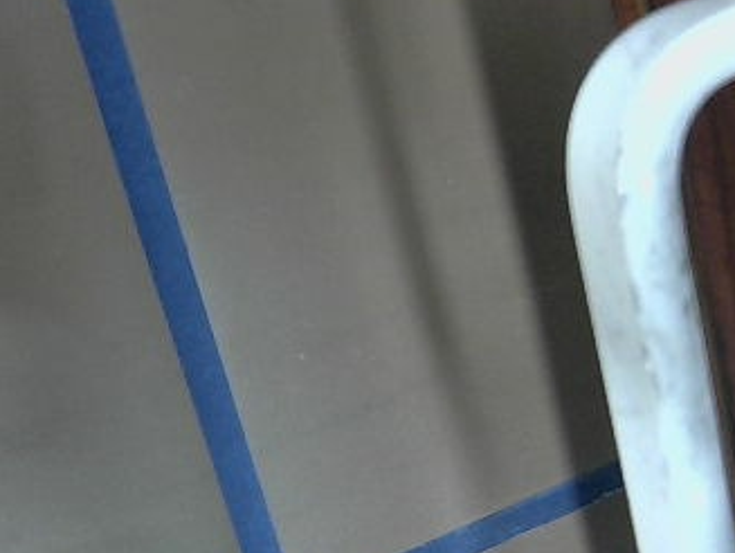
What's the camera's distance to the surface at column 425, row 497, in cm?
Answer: 31.1
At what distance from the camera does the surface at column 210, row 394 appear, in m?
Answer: 0.279
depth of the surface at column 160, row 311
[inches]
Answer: 10.6
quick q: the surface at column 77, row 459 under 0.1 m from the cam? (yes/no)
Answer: no
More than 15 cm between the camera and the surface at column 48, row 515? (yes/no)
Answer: yes
